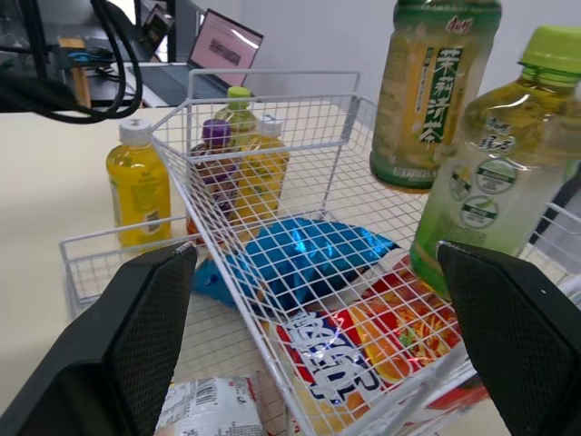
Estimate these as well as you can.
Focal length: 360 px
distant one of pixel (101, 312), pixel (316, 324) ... pixel (316, 324)
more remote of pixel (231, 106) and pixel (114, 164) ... pixel (231, 106)
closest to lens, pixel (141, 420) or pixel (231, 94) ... pixel (141, 420)
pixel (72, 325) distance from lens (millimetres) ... 60
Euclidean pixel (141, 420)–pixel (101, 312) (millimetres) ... 22
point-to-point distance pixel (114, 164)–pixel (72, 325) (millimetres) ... 316
